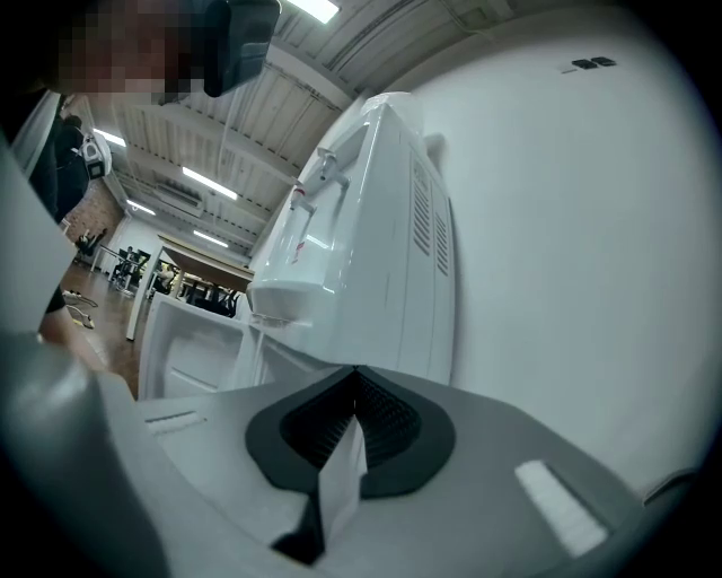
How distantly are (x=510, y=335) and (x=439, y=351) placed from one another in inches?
5.07

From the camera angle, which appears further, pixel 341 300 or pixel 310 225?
pixel 310 225

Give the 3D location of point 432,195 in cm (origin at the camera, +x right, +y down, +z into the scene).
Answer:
(14.2, -16.3, 28.6)

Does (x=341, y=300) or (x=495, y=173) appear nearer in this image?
(x=341, y=300)

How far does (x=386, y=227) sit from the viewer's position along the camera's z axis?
0.162 meters

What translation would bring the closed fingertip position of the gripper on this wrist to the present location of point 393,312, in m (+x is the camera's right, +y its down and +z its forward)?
(0.040, -0.026, 0.046)

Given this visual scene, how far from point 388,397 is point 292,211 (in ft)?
1.372

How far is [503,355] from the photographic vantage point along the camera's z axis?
0.694 feet

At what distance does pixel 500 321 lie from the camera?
0.767 feet

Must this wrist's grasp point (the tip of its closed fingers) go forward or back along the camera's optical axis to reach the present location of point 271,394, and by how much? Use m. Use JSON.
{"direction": "back", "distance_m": 0.040}

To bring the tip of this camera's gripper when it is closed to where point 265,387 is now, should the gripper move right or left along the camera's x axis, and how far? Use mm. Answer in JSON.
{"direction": "left", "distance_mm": 38}

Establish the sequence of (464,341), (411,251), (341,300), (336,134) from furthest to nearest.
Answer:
1. (336,134)
2. (464,341)
3. (411,251)
4. (341,300)

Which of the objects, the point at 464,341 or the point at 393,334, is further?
the point at 464,341

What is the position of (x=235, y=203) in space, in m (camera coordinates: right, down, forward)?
(-2.807, -1.829, 3.255)

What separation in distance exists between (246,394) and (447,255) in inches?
13.13

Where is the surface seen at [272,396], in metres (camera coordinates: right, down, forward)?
(-0.039, 0.052, 0.065)

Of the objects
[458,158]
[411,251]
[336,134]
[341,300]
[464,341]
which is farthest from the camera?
[336,134]

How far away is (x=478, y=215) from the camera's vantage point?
0.321 metres

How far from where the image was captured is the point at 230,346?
0.304 metres

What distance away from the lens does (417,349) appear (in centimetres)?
17.9

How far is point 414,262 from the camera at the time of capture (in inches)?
7.64

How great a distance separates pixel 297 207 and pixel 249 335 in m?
0.275

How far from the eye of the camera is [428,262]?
22.4 cm

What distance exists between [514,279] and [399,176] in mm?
259

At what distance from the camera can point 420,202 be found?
236 millimetres

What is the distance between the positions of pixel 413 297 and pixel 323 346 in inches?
4.60

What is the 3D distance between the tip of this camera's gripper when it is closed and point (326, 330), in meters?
0.026
